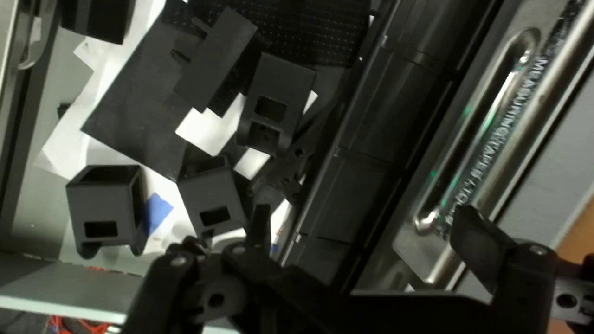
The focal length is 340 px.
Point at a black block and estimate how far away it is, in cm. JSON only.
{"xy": [283, 79], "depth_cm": 26.6}
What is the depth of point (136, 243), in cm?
28.9
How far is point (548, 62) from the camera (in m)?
0.202
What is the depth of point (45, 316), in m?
1.122
